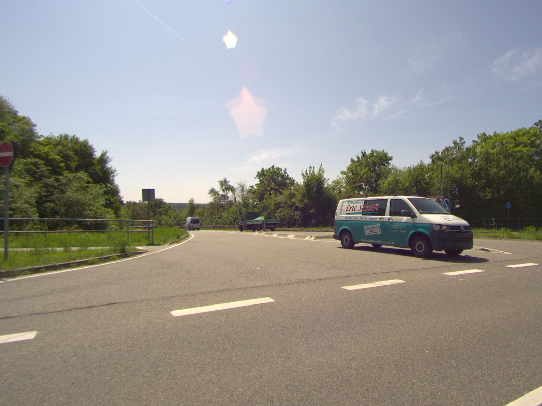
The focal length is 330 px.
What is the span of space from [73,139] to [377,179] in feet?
120

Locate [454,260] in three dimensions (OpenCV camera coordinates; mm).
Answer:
(5004, 1511, 8799)

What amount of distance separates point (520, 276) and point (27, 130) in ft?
120

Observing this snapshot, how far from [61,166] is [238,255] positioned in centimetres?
3077

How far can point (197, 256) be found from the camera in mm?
9754

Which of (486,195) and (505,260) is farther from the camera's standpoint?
(486,195)

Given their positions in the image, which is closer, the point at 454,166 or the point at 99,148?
the point at 454,166

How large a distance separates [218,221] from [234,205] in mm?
8997

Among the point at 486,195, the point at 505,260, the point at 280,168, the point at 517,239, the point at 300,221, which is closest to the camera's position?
the point at 505,260

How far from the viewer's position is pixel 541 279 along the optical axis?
648cm

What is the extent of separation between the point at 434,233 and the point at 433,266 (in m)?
1.87

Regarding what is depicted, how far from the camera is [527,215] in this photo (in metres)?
32.7

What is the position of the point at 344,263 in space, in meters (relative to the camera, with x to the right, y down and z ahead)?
(1.82, 1.43, 8.14)

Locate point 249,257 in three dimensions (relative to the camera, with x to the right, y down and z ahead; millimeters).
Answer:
(-589, 1488, 9528)

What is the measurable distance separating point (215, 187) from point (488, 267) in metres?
66.1

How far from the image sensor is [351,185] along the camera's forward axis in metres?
43.0

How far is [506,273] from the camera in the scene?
7.09 meters

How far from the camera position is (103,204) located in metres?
39.4

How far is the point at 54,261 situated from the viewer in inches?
335

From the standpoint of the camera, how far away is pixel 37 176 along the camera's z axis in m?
29.7

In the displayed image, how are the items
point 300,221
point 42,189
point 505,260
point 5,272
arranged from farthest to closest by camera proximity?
point 300,221 → point 42,189 → point 505,260 → point 5,272

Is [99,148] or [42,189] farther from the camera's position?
[99,148]

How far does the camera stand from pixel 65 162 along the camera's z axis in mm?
34232
